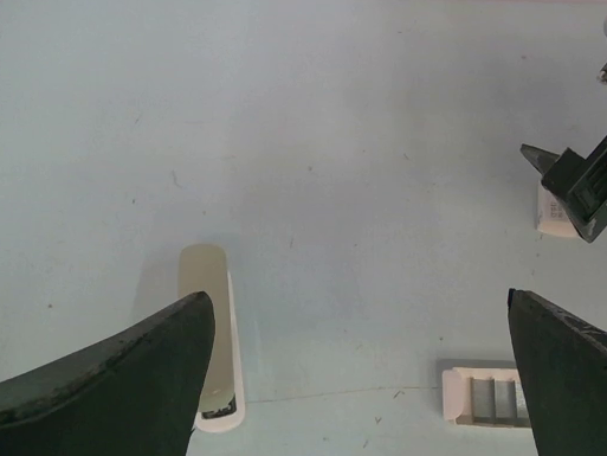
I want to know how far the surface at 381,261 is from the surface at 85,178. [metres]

0.233 m

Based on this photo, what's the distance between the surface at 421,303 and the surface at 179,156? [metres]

0.220 m

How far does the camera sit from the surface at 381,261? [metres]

0.351 m

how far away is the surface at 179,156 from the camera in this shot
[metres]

0.413 m

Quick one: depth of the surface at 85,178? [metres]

0.408 m

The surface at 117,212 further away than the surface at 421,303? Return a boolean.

true

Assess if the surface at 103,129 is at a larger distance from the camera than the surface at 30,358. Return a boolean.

true

